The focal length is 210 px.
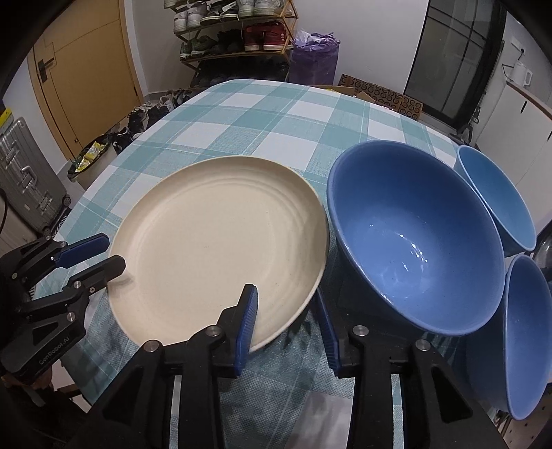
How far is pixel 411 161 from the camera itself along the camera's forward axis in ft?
0.56

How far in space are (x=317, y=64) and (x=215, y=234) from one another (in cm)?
94.1

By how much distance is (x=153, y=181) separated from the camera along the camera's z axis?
0.789ft

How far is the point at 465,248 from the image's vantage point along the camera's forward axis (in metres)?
0.15

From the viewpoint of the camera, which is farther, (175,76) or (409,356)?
(175,76)

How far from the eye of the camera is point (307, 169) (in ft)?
0.85

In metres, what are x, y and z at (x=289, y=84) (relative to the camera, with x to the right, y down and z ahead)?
(0.008, -0.386, 0.429)

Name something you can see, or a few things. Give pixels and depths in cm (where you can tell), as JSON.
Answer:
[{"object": "plate", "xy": [221, 242], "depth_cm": 17.8}, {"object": "suitcase", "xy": [24, 180]}]

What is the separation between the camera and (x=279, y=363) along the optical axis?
0.15 m

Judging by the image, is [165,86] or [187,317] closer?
[187,317]

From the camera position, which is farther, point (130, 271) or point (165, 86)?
point (165, 86)

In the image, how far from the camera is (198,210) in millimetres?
195

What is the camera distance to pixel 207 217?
19.1 centimetres

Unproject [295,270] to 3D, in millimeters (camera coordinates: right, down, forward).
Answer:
(7, 24, 156)

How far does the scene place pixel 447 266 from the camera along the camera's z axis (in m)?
0.16

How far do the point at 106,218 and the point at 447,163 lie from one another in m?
0.58

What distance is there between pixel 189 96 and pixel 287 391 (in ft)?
5.33

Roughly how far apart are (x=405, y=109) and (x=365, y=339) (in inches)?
50.30
